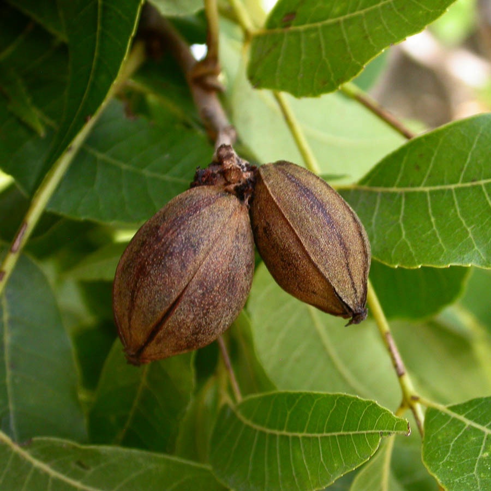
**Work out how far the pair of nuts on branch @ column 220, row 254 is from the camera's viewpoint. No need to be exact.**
19cm.

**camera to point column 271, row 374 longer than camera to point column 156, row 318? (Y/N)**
Y.

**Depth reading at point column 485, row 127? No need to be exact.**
22cm.

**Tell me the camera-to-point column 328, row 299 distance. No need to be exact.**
20cm.

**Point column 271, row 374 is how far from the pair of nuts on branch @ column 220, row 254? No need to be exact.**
7cm.

